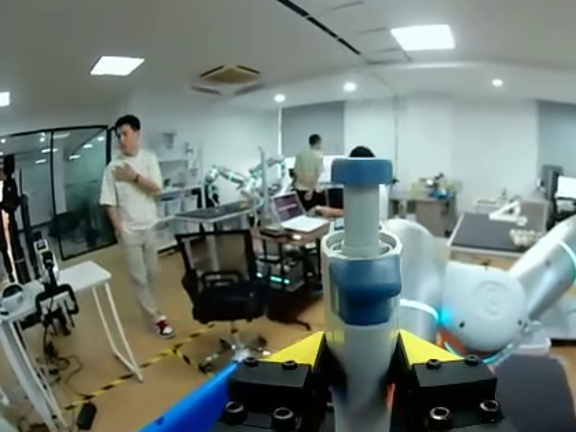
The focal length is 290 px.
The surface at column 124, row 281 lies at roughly 334 cm from the camera.
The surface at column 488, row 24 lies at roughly 181 cm from the camera.
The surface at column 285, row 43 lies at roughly 291 cm from the camera.
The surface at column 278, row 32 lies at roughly 263 cm from the camera.
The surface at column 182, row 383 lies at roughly 158 cm from the camera.
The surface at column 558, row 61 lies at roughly 194 cm from the camera.
